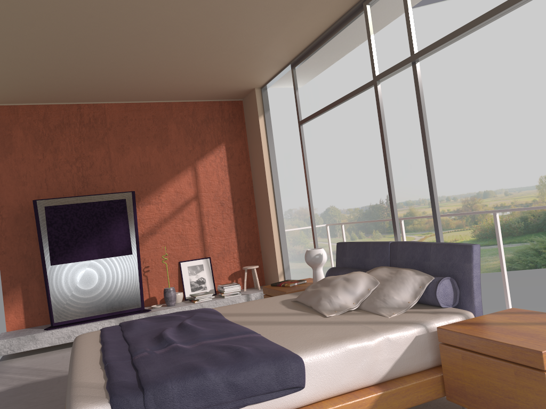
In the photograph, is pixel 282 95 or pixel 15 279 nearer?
pixel 15 279

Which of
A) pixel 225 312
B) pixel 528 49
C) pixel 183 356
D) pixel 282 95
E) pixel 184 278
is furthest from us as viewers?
pixel 282 95

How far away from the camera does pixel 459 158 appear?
21.8 metres

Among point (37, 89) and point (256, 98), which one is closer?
point (37, 89)

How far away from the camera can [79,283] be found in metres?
5.84

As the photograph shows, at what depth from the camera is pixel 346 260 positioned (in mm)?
4244

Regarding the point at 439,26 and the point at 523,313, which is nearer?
the point at 523,313

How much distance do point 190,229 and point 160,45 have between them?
2.85 metres

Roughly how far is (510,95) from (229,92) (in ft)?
60.5

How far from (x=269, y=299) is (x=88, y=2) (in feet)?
9.34

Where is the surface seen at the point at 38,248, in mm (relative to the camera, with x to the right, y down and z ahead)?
(-3032, 575, 6104)

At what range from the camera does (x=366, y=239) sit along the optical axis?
23044 mm

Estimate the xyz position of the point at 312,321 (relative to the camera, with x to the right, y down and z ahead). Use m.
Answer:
(0.25, 0.74, 3.00)

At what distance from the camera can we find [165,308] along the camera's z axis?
617cm

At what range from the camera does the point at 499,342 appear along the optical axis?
213 centimetres

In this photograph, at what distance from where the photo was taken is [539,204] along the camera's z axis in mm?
20792

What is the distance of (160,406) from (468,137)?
22.1m

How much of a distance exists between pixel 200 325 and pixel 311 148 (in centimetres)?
2112

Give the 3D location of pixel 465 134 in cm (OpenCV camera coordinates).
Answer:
(881, -322, 2168)

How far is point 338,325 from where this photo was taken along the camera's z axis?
2807 mm

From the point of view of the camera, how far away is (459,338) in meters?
2.37

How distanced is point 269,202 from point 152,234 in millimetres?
1713

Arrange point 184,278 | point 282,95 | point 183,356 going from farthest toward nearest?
point 282,95 → point 184,278 → point 183,356
